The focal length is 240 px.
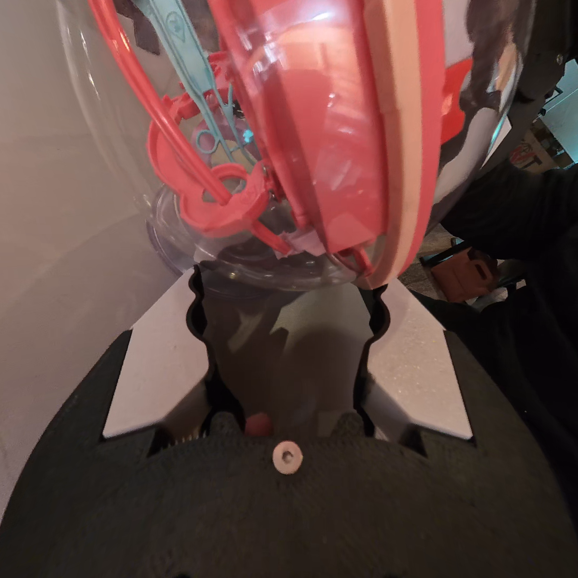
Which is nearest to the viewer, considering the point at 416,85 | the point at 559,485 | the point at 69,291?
the point at 416,85

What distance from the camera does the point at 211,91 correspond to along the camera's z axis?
63mm

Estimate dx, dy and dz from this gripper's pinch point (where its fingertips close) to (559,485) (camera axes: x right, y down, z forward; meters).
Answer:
(0.241, 0.190, 0.064)

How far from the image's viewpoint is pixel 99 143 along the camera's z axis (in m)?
0.16

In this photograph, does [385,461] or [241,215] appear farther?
[241,215]

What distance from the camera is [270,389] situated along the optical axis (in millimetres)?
151

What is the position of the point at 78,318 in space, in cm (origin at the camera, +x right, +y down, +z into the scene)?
(-10.1, 1.4, 11.7)

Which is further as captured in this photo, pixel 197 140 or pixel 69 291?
pixel 69 291

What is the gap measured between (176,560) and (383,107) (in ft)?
0.27

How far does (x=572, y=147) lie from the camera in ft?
11.46

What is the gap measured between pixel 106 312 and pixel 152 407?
86 mm

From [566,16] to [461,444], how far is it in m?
0.24

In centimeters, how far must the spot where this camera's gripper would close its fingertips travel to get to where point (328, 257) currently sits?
6.7

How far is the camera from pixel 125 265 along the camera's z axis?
0.14 meters

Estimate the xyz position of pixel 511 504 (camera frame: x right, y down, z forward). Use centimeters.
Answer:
(4.2, 4.1, 4.6)

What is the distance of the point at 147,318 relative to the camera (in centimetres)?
9.1

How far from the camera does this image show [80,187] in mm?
141

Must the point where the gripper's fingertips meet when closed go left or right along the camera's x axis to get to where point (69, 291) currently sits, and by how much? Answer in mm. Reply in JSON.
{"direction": "left", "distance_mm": 108}

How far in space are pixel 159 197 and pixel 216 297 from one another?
0.07m

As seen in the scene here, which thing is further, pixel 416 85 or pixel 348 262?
pixel 348 262

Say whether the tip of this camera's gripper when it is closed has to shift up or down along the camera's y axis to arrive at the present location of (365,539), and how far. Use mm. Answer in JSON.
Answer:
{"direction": "down", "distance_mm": 56}

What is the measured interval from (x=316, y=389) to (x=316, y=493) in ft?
0.42

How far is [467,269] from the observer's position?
1668mm

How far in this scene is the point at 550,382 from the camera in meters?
0.22

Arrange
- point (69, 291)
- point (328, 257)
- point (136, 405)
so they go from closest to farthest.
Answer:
point (136, 405)
point (328, 257)
point (69, 291)

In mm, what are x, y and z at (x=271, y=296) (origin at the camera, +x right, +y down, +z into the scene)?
(-13, 6, 179)

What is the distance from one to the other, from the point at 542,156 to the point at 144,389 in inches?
230.75
